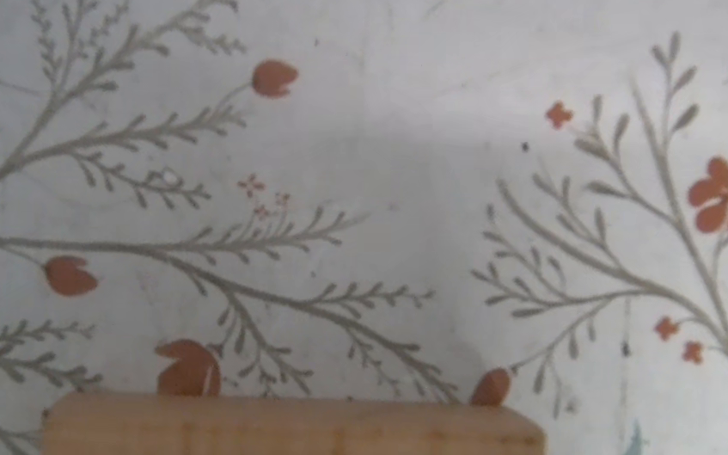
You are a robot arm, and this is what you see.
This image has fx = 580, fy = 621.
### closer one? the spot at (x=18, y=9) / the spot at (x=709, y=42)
The spot at (x=18, y=9).

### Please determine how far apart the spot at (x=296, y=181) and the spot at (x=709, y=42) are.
7.3 centimeters.

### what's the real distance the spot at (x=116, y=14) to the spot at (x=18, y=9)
1.5 centimeters.

